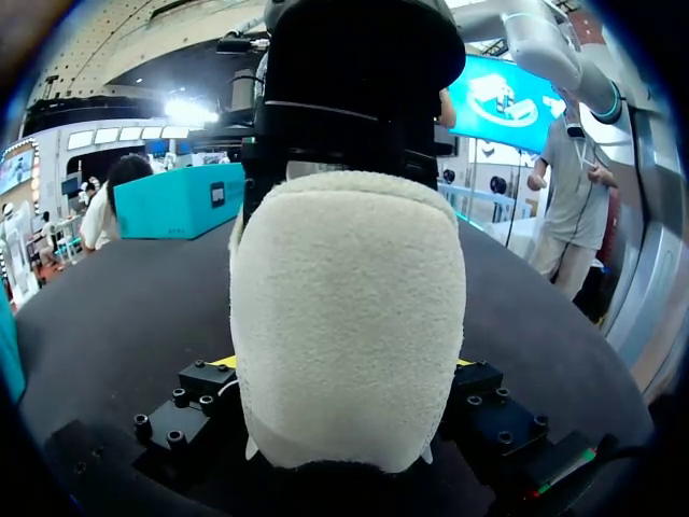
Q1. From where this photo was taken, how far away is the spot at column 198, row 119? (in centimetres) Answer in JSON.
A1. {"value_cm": 458.6}

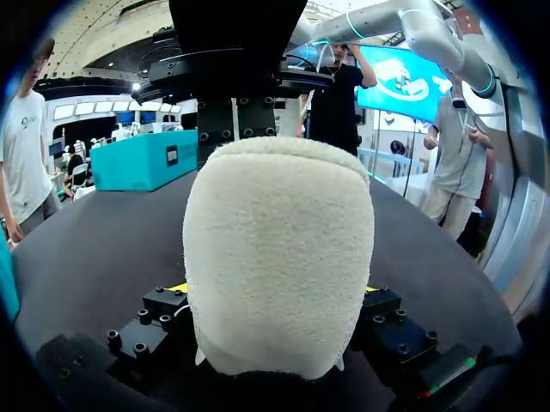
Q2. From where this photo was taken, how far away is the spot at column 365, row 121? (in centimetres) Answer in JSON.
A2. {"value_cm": 398.7}

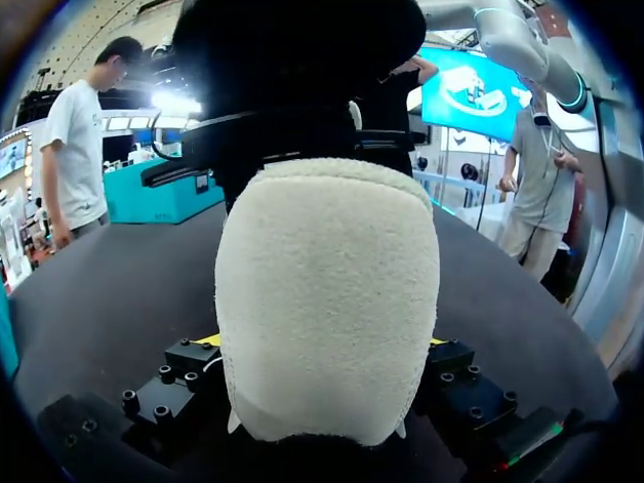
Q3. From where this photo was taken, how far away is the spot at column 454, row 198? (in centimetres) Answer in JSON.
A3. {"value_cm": 313.3}

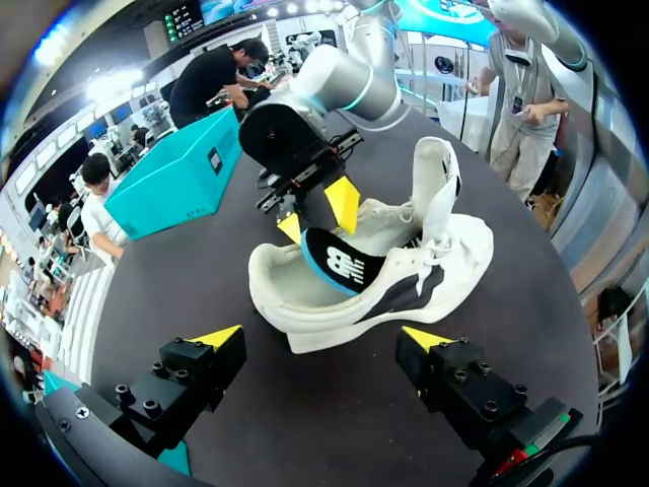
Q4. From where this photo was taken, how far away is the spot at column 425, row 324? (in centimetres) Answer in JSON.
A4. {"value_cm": 21.3}

